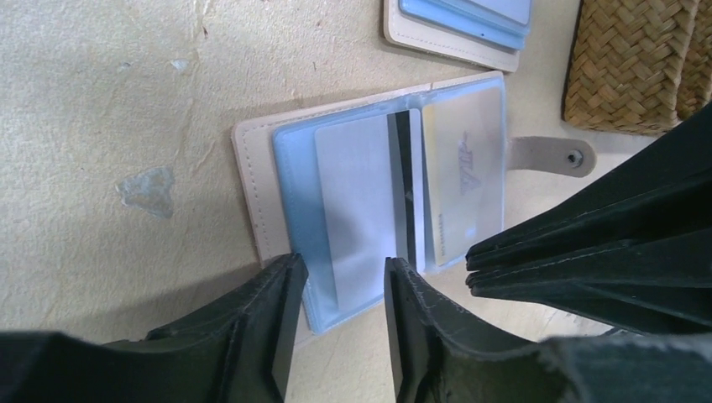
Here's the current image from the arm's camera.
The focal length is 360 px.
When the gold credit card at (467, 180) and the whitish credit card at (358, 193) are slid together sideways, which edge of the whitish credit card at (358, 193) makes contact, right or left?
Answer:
Right
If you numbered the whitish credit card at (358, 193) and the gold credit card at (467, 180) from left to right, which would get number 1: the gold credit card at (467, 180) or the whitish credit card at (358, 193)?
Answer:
The whitish credit card
